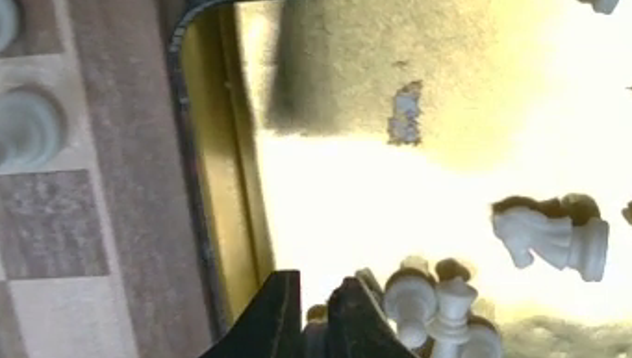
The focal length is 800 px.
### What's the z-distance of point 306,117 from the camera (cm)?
About 22.2 cm.

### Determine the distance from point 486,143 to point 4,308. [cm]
About 14.2 cm.

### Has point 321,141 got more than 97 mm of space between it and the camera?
Yes.

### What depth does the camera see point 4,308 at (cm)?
About 22.6 cm.

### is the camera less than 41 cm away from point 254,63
Yes.

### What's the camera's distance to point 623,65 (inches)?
About 8.2 in.

